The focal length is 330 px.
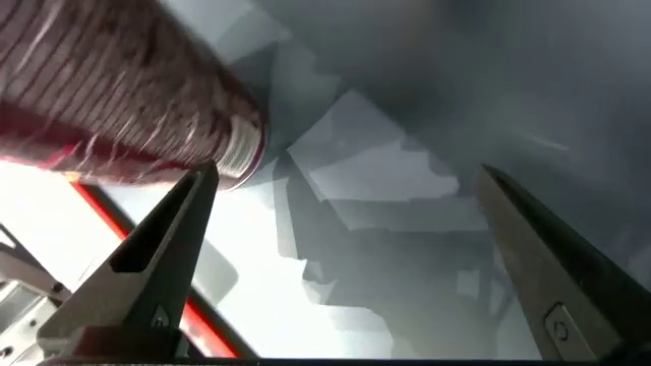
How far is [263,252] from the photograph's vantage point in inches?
7.47

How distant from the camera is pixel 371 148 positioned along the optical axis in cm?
19.2

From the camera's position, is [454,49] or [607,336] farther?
[454,49]

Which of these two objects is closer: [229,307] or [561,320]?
[561,320]

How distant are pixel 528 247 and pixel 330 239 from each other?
11.2cm

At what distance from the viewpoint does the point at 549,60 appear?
0.191m

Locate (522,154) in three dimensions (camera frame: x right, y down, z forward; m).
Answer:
(0.112, -0.016, 0.185)

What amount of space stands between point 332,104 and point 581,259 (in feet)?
0.484

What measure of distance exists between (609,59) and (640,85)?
0.071 ft

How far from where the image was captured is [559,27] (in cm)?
19.3

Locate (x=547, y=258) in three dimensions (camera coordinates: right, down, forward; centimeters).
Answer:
(5.5, 1.9, 8.0)

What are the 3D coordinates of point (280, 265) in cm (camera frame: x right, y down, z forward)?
(-2.4, 4.7, 18.8)

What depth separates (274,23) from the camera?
20.8 centimetres

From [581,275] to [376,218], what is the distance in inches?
4.58

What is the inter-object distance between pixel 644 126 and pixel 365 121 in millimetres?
153

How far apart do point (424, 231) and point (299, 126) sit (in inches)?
3.69

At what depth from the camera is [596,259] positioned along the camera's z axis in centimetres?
7.7

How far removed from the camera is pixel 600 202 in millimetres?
178

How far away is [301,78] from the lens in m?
0.202

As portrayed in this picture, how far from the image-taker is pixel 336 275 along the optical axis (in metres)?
0.184

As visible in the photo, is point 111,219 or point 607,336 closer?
point 607,336
